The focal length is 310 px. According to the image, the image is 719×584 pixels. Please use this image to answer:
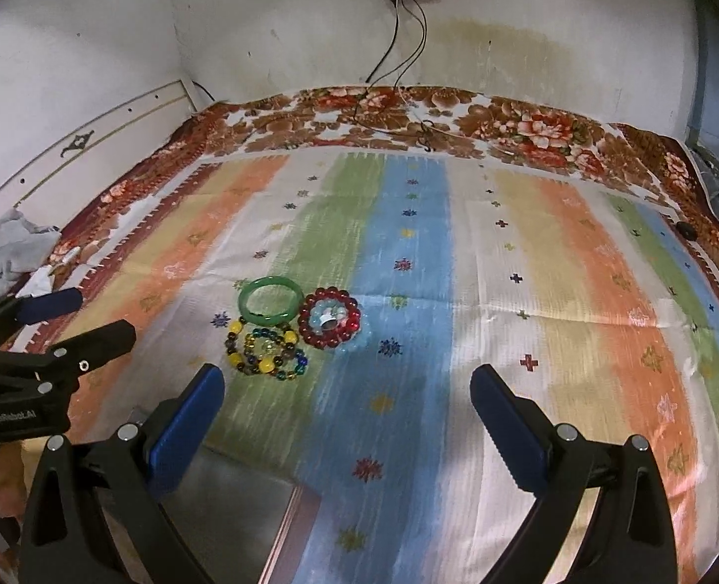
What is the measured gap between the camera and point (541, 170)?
1.858ft

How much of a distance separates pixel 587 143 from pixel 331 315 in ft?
2.91

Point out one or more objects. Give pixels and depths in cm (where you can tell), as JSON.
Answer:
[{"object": "grey box", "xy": [231, 509], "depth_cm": 12.4}, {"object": "blue bead strand", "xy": [295, 365]}]

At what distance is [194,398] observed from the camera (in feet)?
0.27

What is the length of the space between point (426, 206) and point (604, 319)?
0.31 meters

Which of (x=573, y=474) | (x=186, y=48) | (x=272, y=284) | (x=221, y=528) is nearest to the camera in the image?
(x=573, y=474)

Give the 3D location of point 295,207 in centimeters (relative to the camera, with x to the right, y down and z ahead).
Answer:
(-10.2, -13.7, 47.0)

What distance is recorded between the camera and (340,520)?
174 mm

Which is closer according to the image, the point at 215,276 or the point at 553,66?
the point at 215,276

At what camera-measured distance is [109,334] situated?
0.354 feet

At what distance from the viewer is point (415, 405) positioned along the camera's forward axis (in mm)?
241

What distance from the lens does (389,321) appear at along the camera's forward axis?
30.5 cm

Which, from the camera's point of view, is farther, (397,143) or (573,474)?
(397,143)

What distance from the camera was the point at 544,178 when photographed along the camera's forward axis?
0.54 metres

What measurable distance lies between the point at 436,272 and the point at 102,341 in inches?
12.88

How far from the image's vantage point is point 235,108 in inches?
35.96

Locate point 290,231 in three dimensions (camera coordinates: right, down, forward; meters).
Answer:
(-0.098, -0.086, 0.423)

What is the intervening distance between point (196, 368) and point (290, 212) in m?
0.28
